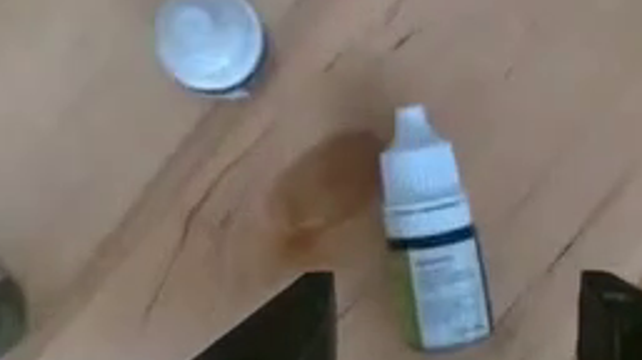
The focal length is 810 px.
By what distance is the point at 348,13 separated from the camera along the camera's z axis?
17.1 centimetres

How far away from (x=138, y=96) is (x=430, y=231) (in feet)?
0.220

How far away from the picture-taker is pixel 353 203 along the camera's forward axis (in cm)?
17.3

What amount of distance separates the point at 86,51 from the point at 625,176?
0.387ft

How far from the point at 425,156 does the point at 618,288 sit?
6.4cm

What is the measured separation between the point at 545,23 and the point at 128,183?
9.5 cm

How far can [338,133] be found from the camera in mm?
172

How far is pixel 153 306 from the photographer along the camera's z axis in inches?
6.85

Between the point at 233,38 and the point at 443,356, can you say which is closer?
the point at 233,38

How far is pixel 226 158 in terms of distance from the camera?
173mm

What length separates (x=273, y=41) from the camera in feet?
0.563

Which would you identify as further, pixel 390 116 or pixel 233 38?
pixel 390 116

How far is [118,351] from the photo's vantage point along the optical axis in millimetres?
174

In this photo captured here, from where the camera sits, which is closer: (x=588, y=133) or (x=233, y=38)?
(x=233, y=38)

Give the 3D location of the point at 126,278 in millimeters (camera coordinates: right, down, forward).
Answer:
(-40, 21, 174)

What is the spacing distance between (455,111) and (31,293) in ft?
0.318

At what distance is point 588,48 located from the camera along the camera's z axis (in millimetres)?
171

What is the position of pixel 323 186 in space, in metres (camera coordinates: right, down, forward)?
(0.001, 0.001, 0.173)

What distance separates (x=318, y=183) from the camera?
0.567 feet

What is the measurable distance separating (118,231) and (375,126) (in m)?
0.058

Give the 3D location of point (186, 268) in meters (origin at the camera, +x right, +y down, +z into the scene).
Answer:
(-0.028, 0.019, 0.174)
